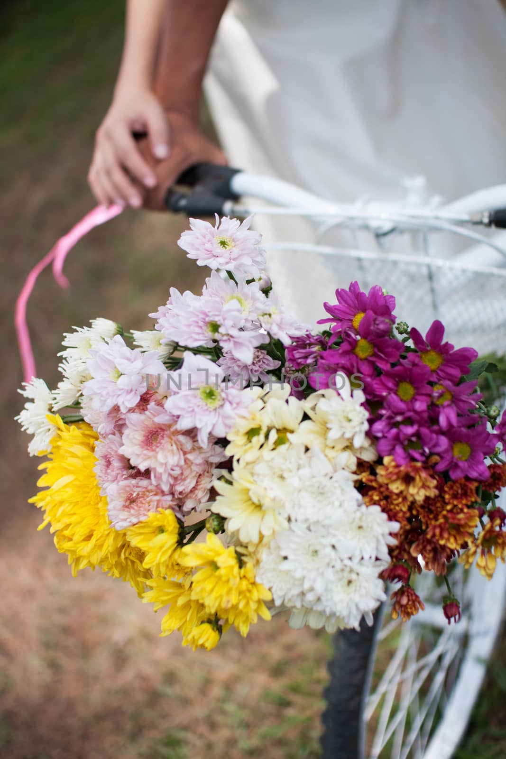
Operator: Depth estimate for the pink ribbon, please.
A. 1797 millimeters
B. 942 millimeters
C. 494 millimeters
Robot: B
